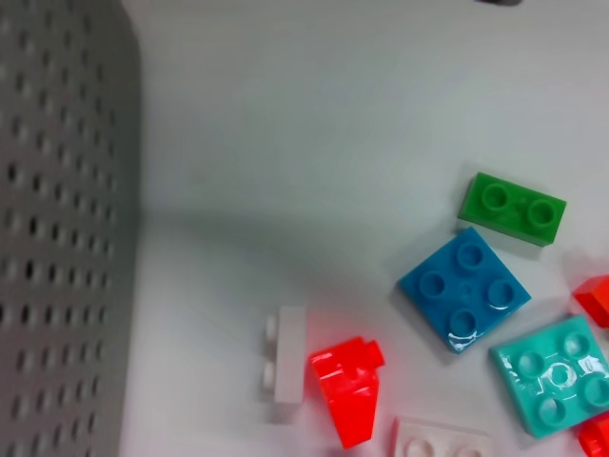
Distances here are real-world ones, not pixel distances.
From the spot at x=198, y=321 to the spot at x=127, y=349 it is 2.6 centimetres.
The spot at x=34, y=216 has a depth from the camera of 13.6 centimetres.
The spot at x=533, y=90 lies at roughly 21.0 centimetres from the camera.
The spot at x=265, y=431 sits 20.0 centimetres from the camera.
The depth of the spot at x=127, y=349 is 19.2 centimetres.
Seen from the camera, the spot at x=243, y=363 lies at a depth of 20.4 centimetres.
